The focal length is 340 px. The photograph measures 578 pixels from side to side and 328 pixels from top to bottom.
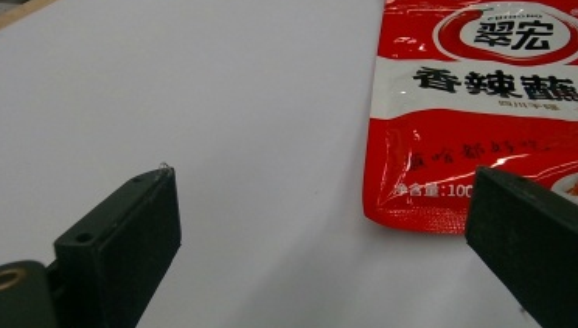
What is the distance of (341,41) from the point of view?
23.2cm

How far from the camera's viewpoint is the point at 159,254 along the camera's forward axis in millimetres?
81

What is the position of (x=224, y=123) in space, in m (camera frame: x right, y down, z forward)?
(-0.038, -0.024, 0.200)

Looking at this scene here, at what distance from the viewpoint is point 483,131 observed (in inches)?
5.92

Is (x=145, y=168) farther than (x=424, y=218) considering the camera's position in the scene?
Yes

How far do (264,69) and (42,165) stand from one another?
14.9 centimetres

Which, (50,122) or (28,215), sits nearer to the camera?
(28,215)

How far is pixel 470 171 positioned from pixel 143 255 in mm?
125

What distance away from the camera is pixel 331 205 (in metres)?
0.161

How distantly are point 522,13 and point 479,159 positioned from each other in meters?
0.145

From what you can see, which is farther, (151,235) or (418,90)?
(418,90)

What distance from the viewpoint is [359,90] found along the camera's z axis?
0.665 ft

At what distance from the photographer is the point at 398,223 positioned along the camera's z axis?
137 millimetres

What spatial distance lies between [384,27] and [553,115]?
11.9 centimetres

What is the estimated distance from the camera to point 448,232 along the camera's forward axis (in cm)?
13.7

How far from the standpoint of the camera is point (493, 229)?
84 mm

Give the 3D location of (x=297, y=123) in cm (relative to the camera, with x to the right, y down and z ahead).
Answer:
(0.5, -2.3, 19.3)

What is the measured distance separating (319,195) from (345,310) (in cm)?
5.4

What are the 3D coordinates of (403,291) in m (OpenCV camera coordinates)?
(0.046, 0.051, 0.135)

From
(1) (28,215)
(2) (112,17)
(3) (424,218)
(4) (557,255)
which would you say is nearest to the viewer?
(4) (557,255)

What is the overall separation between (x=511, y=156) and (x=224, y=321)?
0.135m

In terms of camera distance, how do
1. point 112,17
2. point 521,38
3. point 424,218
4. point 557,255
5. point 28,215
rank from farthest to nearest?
point 112,17, point 521,38, point 28,215, point 424,218, point 557,255

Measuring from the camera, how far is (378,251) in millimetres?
146
